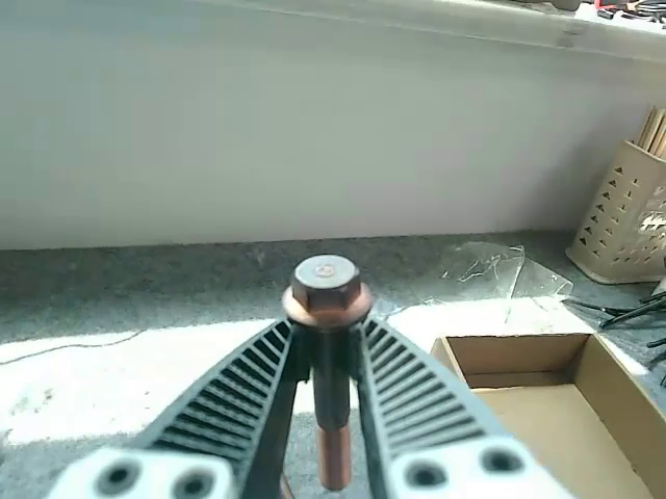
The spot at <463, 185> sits 56 centimetres from the camera.
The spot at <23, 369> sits 35 centimetres from the camera.
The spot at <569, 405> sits 40 centimetres from the camera.
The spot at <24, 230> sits 43 centimetres from the camera.
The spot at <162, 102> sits 40 centimetres from the camera.
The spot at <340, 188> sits 51 centimetres from the camera.
